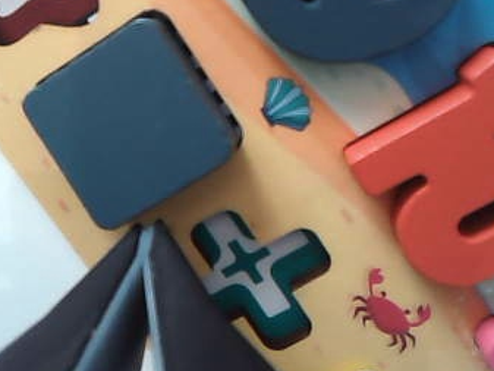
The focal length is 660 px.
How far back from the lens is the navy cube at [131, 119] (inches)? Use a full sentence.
The navy cube at [131, 119] sits 5.1 inches from the camera.
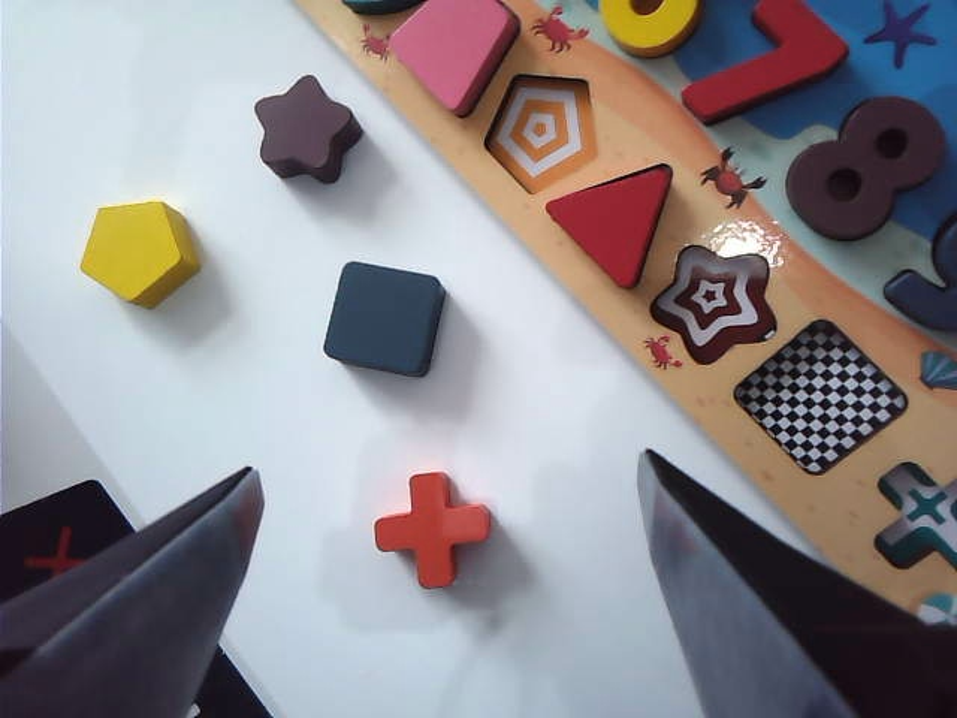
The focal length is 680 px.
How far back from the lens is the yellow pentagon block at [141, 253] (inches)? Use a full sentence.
The yellow pentagon block at [141, 253] sits 8.9 inches from the camera.
